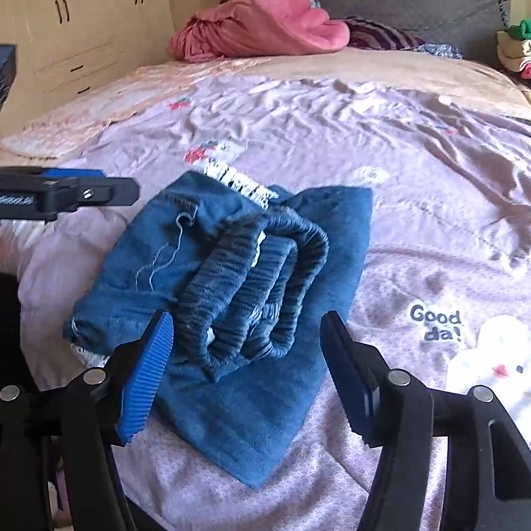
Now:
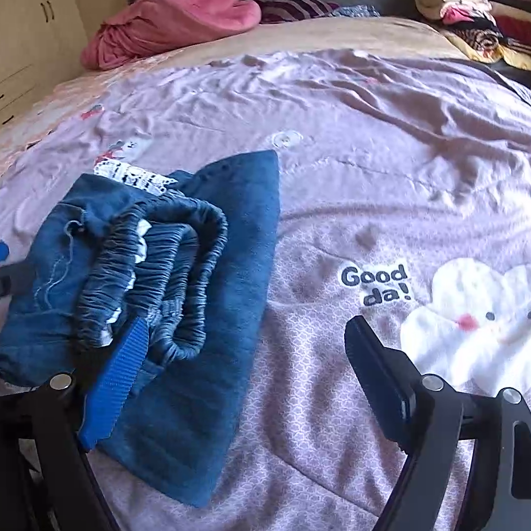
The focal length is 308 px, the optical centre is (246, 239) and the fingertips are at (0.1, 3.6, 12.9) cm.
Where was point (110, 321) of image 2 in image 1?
[218, 314]
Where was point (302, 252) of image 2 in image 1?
[380, 284]
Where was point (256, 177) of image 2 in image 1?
[354, 211]
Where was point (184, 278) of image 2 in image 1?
[283, 287]
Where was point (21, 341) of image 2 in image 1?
[110, 314]
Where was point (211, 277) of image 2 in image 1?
[307, 291]
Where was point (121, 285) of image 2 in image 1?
[235, 284]
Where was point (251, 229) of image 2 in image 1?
[344, 256]
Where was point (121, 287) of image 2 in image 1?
[234, 285]
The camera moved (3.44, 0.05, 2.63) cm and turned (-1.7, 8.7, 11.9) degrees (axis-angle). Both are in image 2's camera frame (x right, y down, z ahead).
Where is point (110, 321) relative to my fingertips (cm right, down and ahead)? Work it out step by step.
In image 1: (218, 314)
Lens distortion: too large to triangulate
Depth by eye ≈ 13.7 cm
Right of the camera ≈ -6.7 cm
Down from the camera ≈ 4.0 cm
Offset = (right, down, depth) − fingertips = (-6.7, 4.0, 13.7) − (0.1, 3.6, 12.9) = (-6.8, 0.4, 0.8) cm
Would the fingertips close on that exact spot? no
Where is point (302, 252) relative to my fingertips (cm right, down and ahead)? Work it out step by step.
In image 1: (380, 284)
Lens distortion: too large to triangulate
Depth by eye ≈ 19.8 cm
Right of the camera = (x − centre x) × depth / focal length = (302 − 246) × 19.8 / 308 = 3.6 cm
Down from the camera = (y − centre y) × depth / focal length = (252 − 239) × 19.8 / 308 = 0.8 cm
Offset = (right, down, depth) − fingertips = (3.6, 0.8, 19.8) − (0.1, 3.6, 12.9) = (3.5, -2.8, 6.9) cm
Would the fingertips close on that exact spot? no
